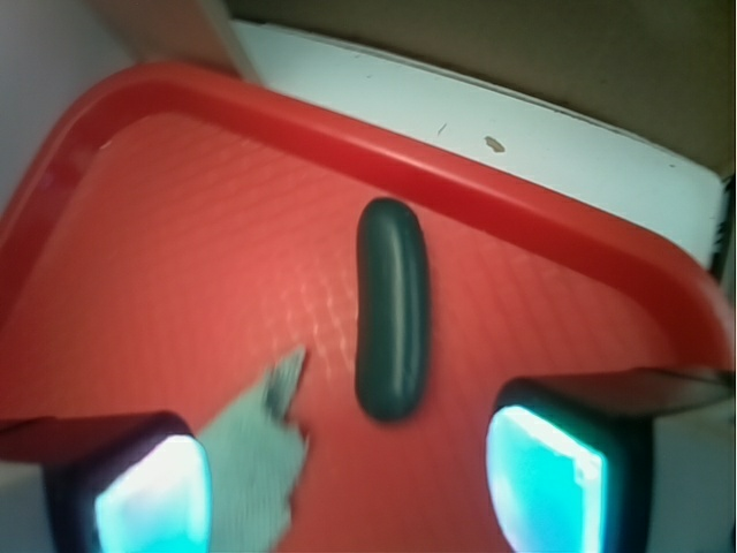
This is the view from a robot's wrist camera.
The range from the camera to the spot at pixel (288, 69) is 16.7 cm.
The camera is separated from the spot at pixel (587, 339) by 13.1 cm.
The estimated depth of the pickle near (392, 310) from the camera is 12.6 cm.
The estimated depth of the spot at pixel (523, 256) from the camera is 13.9 cm.
The distance from the camera to the spot at pixel (582, 326) comes out to 13.2 cm.
